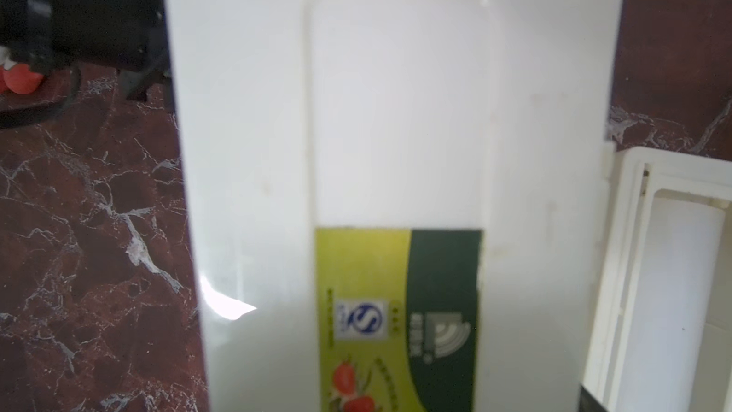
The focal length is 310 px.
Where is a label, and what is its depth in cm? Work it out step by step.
Position in the image: (396, 278)
Edge pixels: (320, 356), (474, 356)
Size in pixels = 474 - 320 = 154 px
True size ≈ 2.9 cm
Distance = focal length · true size / size in pixels = 310 · 2.9 / 154 = 5.8 cm
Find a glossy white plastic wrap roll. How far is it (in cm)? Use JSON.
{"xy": [682, 243], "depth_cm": 17.2}
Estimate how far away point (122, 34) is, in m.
0.150
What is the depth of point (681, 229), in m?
0.172
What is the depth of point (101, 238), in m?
0.296
